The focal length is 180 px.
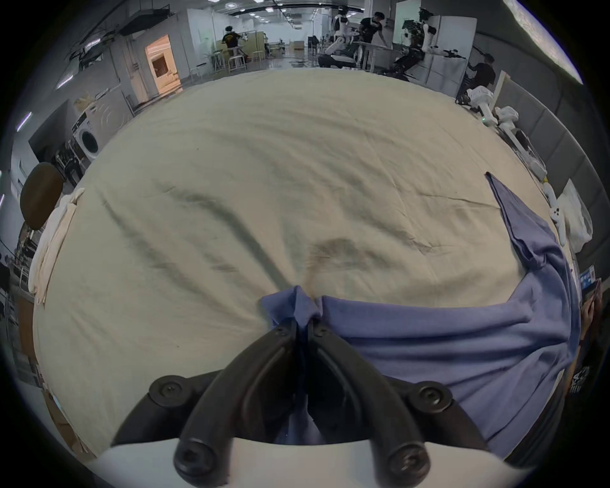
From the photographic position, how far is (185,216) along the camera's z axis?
0.418 ft

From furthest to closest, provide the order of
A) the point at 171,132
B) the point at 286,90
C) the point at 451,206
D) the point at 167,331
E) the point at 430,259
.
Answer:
1. the point at 286,90
2. the point at 171,132
3. the point at 451,206
4. the point at 430,259
5. the point at 167,331

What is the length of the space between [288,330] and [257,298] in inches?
1.02

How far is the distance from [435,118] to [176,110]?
63.2 cm

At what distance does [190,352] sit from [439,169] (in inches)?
11.32

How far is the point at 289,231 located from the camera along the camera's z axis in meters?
0.120

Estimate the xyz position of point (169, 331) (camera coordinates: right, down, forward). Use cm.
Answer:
(-8.9, 5.7, 8.6)

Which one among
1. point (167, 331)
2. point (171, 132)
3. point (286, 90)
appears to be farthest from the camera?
point (286, 90)

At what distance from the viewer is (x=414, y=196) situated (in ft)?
0.451

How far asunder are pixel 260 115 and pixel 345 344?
287 mm

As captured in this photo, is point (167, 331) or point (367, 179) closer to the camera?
point (167, 331)

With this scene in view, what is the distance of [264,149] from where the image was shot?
0.546 ft

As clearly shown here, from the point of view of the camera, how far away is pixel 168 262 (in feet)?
0.356

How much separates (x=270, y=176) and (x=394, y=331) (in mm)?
149

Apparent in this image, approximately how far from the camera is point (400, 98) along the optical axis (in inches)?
11.99

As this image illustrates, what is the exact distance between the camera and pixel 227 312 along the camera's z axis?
9.5 cm

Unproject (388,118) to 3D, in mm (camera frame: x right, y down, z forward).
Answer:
(131, -200, 219)

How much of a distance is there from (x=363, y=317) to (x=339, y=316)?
1.4 centimetres

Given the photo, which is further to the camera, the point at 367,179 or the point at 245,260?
the point at 367,179

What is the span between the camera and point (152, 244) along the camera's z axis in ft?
0.379

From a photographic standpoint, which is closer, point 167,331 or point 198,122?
point 167,331

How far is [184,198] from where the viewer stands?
0.451 ft

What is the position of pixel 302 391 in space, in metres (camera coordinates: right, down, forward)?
(-0.002, 0.086, 0.082)
